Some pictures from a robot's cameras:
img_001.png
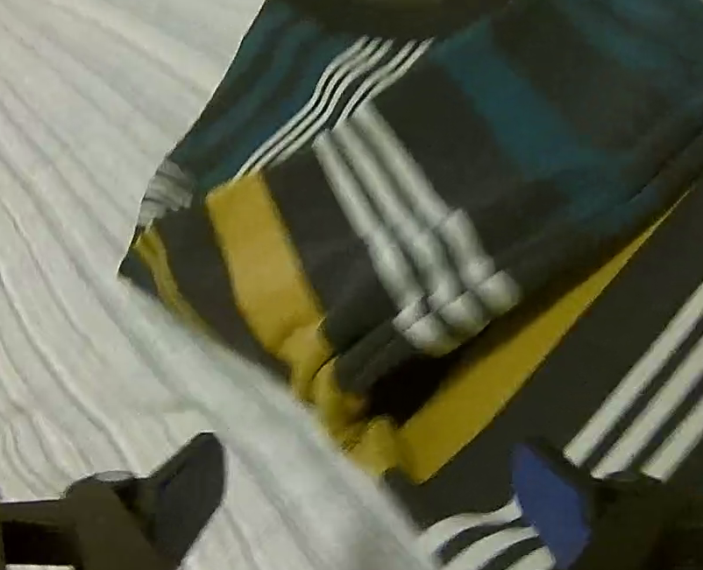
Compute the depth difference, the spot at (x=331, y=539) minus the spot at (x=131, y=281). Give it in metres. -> -0.094m
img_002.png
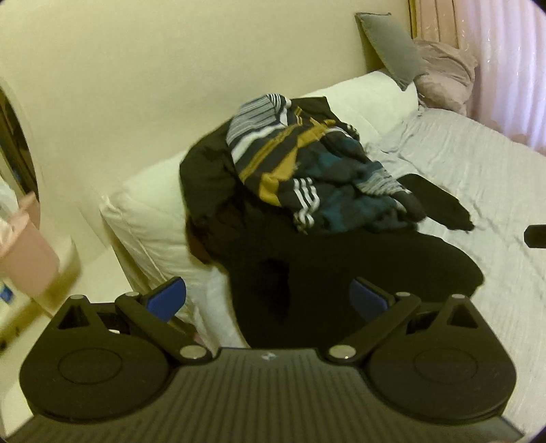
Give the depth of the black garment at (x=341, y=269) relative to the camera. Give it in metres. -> 0.359m
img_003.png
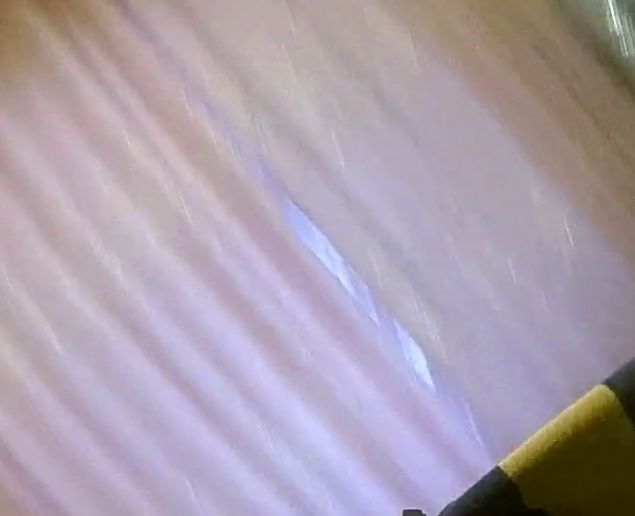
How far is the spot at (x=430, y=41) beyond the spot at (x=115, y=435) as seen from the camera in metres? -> 0.197m
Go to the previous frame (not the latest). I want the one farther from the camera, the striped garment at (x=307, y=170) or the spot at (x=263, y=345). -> The striped garment at (x=307, y=170)
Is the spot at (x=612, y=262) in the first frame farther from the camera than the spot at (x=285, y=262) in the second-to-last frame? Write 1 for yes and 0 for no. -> 0
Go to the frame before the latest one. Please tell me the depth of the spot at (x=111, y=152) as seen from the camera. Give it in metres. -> 0.487m
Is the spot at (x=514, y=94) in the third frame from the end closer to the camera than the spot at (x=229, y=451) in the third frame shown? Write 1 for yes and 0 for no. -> 1
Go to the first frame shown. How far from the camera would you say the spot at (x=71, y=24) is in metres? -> 0.481m
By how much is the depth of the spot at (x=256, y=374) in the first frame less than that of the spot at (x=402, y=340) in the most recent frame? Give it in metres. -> 1.080m
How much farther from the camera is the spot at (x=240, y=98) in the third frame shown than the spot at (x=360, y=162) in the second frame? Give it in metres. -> 0.902m
